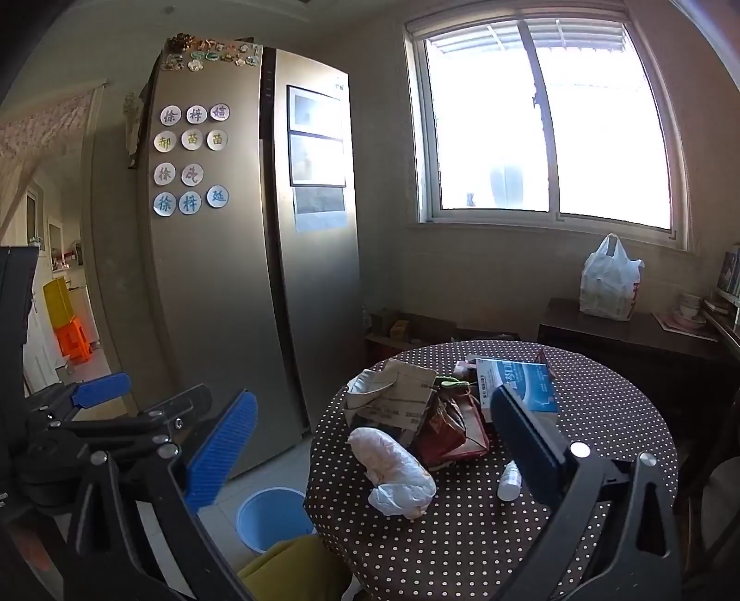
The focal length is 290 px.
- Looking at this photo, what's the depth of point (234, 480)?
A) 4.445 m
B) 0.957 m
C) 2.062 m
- B
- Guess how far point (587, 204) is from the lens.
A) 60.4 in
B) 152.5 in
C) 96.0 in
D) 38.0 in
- D
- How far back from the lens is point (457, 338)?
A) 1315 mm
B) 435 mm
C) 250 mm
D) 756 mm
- A
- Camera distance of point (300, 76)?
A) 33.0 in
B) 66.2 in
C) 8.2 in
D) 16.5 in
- A
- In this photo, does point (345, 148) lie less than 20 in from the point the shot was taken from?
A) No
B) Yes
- A
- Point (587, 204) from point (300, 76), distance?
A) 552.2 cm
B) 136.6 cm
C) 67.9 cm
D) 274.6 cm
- B
